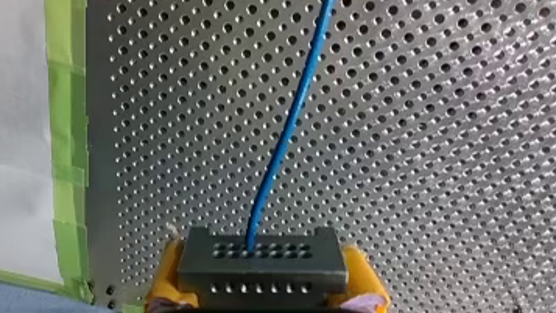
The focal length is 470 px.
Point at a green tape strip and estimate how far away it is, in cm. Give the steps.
Position in the image: (67, 147)
Edge pixels: (52, 147), (87, 146)
Span in pixels = √((87 − 52)² + (147 − 146)²) = 35 px
Actual span ≈ 4.2 cm
Depth = focal length × actual span / span in pixels = 470 × 4.2 / 35 = 56.4 cm
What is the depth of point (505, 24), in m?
0.397
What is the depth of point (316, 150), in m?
0.492
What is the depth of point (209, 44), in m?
0.447
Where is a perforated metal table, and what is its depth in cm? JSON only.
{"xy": [429, 108], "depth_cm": 45.1}
